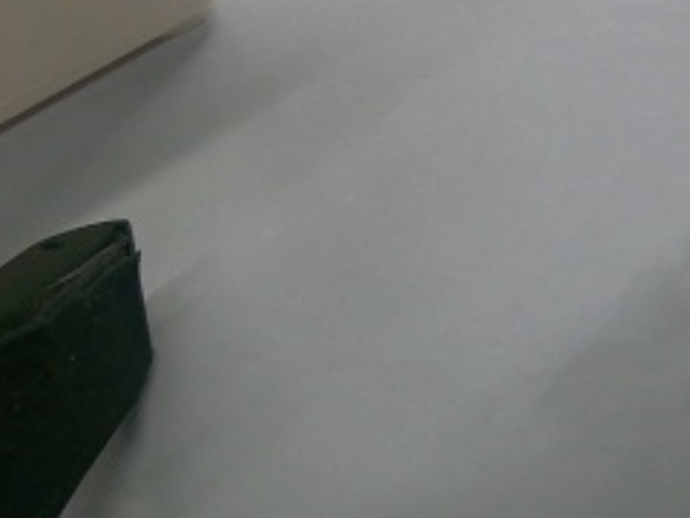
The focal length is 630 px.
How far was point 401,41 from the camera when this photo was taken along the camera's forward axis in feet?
0.370

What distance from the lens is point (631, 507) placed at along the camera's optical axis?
84 millimetres

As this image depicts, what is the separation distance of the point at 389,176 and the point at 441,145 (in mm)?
11

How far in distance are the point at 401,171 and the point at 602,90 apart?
0.039 meters

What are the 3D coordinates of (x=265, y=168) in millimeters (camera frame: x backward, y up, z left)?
(-102, 15, 12)

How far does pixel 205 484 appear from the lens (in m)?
0.082

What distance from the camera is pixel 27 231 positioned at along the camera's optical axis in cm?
10.0

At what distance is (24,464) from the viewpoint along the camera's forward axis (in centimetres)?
6.5

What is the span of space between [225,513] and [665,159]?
8.6 centimetres

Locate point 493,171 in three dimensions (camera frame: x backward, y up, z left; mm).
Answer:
(-100, 14, -24)

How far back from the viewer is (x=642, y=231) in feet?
0.308

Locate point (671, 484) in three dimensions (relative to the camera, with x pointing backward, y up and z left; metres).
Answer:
(-0.084, -0.032, -0.046)

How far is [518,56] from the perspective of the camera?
0.110 m

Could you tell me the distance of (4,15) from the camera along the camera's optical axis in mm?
102

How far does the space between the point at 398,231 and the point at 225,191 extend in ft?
0.092

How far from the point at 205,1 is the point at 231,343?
0.061 meters

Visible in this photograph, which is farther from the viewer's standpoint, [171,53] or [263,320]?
[171,53]

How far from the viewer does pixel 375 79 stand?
0.110 m

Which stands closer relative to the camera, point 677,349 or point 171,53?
point 677,349
